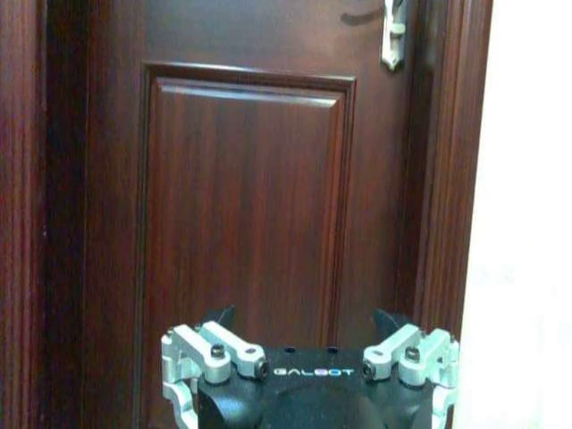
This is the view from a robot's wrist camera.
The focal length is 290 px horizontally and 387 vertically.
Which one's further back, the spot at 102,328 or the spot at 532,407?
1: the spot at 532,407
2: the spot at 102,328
2

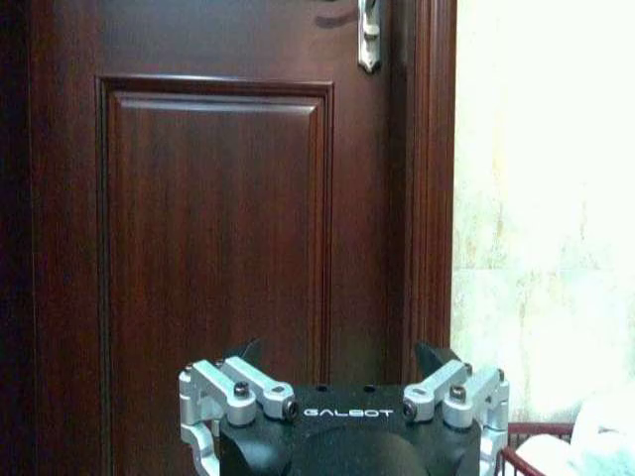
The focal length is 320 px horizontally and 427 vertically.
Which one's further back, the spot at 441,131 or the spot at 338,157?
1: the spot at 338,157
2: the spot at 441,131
1

